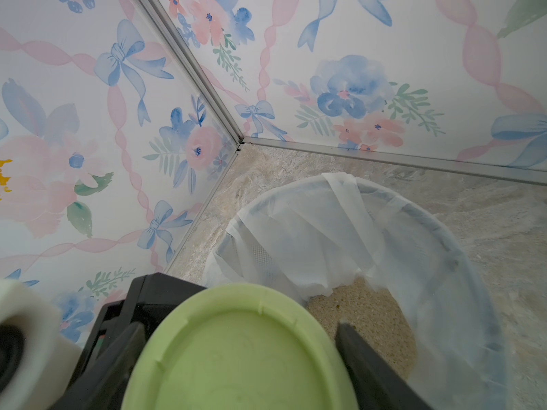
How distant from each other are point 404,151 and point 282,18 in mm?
361

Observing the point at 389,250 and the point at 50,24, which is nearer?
the point at 389,250

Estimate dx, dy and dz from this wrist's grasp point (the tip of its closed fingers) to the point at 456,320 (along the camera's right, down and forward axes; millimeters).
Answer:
(144, 29, 94)

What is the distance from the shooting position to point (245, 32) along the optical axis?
48.3 cm

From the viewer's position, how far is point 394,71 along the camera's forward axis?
1.391 feet

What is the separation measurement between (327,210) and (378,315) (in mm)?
229

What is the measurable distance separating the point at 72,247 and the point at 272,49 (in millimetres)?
611

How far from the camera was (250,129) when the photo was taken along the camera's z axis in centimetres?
77.0

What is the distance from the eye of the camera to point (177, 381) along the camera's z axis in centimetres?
7.9

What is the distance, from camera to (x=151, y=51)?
53.9 cm

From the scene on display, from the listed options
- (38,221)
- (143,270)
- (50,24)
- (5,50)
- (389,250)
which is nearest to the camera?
(389,250)

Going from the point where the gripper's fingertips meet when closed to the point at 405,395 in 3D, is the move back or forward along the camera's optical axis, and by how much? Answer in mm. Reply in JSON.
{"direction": "back", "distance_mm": 30}

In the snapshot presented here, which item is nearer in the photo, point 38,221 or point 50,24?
point 50,24

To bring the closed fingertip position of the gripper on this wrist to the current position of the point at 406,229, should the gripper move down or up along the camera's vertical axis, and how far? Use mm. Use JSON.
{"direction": "up", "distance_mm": 31}

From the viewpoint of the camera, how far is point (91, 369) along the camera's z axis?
0.206 feet

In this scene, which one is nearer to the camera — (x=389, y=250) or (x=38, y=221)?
(x=389, y=250)

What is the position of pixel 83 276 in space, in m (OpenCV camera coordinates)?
(-0.470, 0.165, 0.513)

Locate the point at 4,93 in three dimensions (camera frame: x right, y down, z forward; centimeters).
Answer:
(-46.9, -18.3, 34.5)

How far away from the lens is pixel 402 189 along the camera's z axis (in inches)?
19.86

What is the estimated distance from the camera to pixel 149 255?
0.654m

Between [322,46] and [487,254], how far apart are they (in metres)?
0.423

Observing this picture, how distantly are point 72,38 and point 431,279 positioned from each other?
2.236 ft

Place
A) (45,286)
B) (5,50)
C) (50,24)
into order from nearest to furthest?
1. (5,50)
2. (50,24)
3. (45,286)

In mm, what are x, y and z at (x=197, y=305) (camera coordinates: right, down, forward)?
(-31, 37, 89)

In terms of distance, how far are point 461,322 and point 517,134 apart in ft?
1.291

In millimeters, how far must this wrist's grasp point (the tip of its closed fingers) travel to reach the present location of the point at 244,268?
197

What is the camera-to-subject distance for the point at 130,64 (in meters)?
0.504
